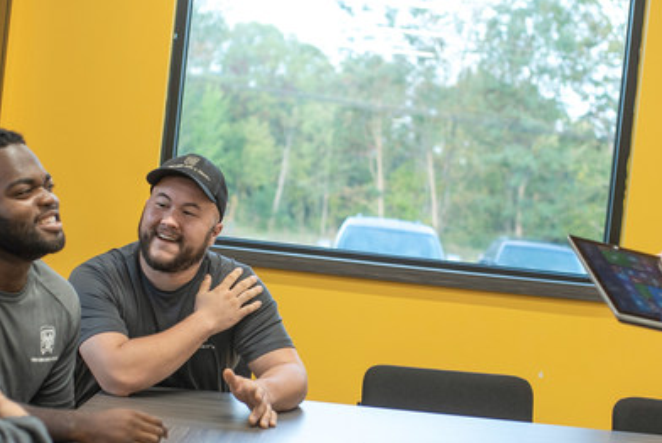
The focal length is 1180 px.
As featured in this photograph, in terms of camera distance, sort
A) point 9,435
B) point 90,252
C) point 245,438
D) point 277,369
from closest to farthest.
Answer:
point 9,435
point 245,438
point 277,369
point 90,252

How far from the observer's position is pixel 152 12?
464 cm

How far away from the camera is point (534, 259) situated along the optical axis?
185 inches

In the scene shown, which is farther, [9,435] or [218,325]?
[218,325]

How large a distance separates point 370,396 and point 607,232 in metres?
1.51

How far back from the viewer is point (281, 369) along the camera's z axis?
2947mm

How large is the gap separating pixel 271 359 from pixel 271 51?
2010mm

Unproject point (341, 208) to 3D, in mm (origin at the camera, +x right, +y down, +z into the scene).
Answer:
(44, -50, 4745)

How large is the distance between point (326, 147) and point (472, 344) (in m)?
0.97

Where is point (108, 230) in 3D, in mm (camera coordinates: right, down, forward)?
(-870, 37, 4624)

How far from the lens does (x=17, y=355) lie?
8.46ft

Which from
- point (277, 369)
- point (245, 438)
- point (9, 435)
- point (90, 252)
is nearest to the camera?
point (9, 435)

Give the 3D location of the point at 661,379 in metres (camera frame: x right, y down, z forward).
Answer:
(1.30, 0.62, 4.63)

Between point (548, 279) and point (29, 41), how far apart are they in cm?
224

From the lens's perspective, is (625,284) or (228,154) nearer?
(625,284)

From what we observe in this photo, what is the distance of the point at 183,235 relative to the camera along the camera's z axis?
2.98 metres

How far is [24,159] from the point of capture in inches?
105

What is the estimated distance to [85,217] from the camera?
15.2 ft

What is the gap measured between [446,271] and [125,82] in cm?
146

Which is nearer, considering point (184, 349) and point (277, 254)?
point (184, 349)

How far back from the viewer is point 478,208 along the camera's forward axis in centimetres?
473

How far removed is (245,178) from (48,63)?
2.93 feet

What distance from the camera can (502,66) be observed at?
4.74 metres
